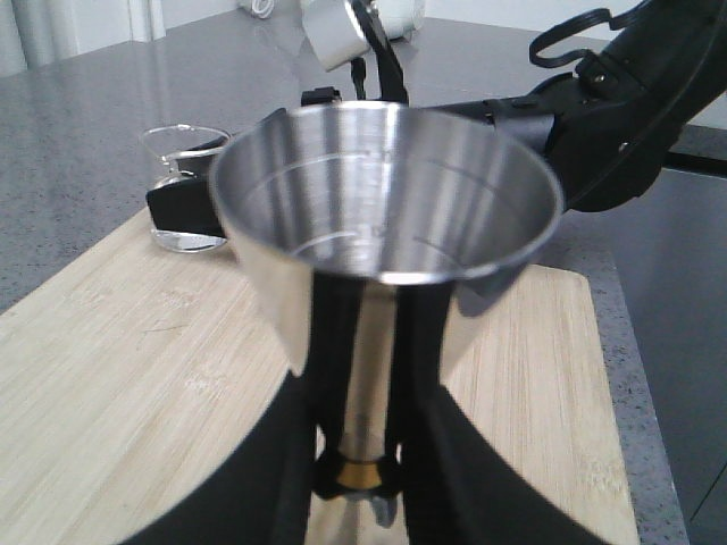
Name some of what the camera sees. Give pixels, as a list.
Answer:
- beaker (185, 241)

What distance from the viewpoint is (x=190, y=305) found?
280 millimetres

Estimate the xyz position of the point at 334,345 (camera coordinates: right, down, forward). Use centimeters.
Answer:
(-0.4, 1.3, 7.7)

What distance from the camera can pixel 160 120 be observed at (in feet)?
1.81

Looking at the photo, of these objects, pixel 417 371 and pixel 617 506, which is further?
pixel 617 506

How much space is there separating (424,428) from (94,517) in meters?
0.15

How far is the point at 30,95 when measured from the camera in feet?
1.90

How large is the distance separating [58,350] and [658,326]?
839 millimetres

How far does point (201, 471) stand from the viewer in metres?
0.20

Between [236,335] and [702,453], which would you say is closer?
[236,335]

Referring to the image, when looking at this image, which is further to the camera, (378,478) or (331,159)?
(331,159)

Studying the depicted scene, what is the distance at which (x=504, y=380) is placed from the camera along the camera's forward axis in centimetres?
25.3

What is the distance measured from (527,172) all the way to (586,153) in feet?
0.66

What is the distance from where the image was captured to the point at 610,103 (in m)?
0.27

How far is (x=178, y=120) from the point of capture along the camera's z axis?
0.56 m

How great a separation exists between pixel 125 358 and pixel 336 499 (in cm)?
20.2

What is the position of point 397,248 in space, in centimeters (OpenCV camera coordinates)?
(0.7, 0.0, 12.3)

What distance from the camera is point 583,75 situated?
290mm
